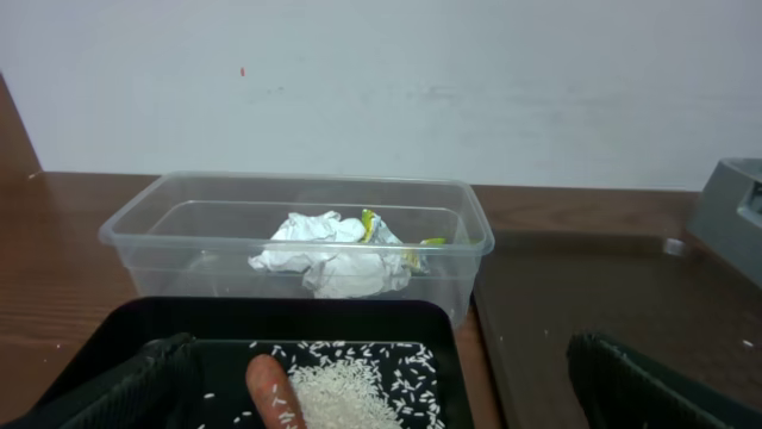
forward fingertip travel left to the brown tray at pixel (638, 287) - 267 mm
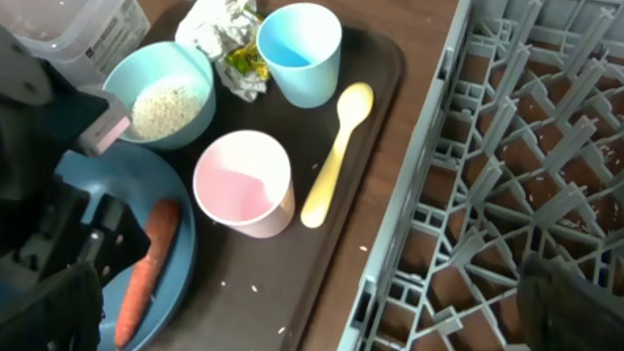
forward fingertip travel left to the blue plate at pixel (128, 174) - 289 mm
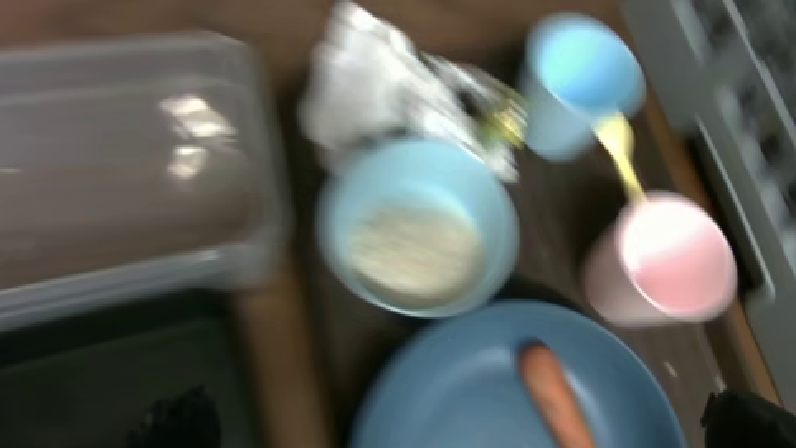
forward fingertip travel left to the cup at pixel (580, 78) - 345 mm
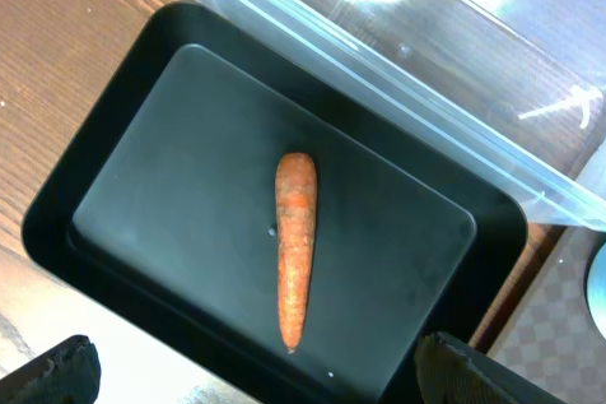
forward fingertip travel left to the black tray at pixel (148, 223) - 180 mm
